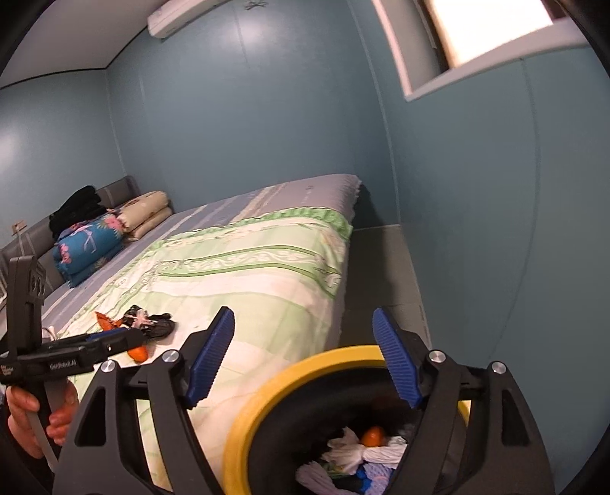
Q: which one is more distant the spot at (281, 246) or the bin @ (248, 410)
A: spot at (281, 246)
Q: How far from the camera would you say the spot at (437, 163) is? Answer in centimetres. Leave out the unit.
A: 52.3
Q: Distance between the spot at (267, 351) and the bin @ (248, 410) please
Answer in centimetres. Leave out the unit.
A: 12.5
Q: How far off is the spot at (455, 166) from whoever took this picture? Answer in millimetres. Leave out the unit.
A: 401
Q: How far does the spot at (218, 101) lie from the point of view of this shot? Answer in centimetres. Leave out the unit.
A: 152.3
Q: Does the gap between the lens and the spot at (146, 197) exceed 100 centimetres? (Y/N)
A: Y
